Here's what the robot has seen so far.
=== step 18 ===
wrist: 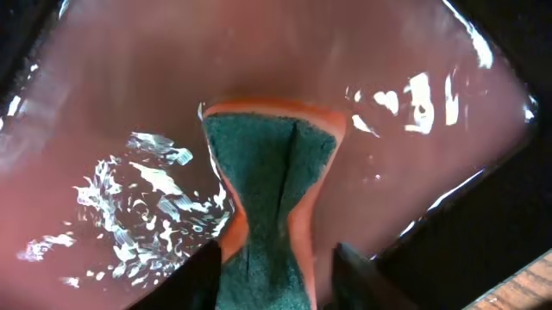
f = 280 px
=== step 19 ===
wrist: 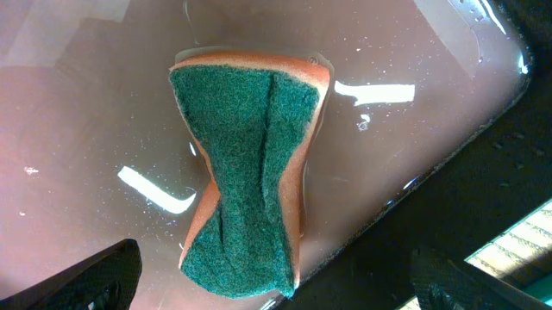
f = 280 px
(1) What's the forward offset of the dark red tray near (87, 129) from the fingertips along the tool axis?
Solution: 3.6 centimetres from the fingertips.
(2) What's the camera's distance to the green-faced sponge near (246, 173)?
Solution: It's 9.7 centimetres away.
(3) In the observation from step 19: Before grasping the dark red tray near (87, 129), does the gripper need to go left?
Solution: Yes.
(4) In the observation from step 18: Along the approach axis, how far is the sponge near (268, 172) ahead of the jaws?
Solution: Close to 1.1 centimetres.
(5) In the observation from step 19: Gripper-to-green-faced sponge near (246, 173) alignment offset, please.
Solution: Needs 1.0 centimetres to the left and 2.4 centimetres up to point at the green-faced sponge near (246, 173).
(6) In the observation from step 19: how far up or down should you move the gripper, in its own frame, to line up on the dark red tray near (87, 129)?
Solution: A correction of 3.2 centimetres up.
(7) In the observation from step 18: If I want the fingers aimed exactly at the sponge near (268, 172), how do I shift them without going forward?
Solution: Shift it 0.2 centimetres to the left and 2.6 centimetres up.
